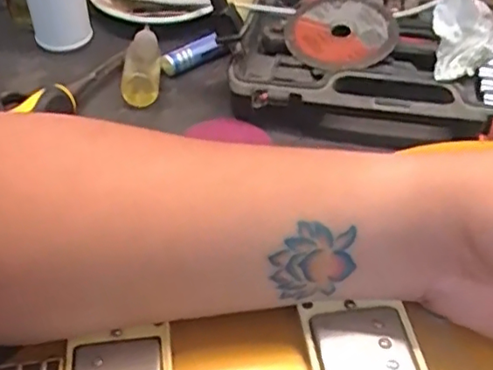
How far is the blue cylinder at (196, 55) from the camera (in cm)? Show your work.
Opposite edges: (163, 71), (223, 44)
Actual size: about 5.5 cm
Apparent size = sqrt((223 - 163)^2 + (71 - 44)^2) = 66 px
Focal length: about 590 px
Depth = focal length * actual size / apparent size = 590 * 5.5 / 66 = 49.2 cm
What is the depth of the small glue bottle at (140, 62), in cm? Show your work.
Opposite edges: (146, 26), (140, 108)
Actual size: about 6.7 cm
Apparent size = sqrt((146 - 140)^2 + (108 - 26)^2) = 82 px
Depth = focal length * actual size / apparent size = 590 * 6.7 / 82 = 48.2 cm
